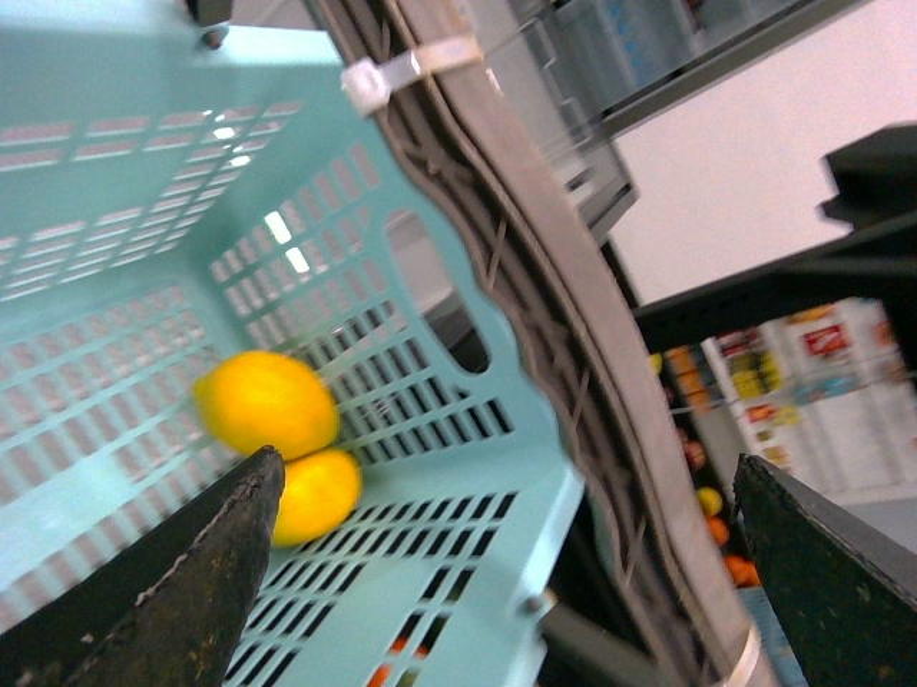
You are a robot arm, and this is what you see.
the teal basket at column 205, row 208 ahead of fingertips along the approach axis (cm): 26
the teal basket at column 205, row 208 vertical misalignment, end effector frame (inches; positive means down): 1
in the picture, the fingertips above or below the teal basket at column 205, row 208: below
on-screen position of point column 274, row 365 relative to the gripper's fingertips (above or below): above
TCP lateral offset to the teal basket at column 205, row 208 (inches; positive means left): 6
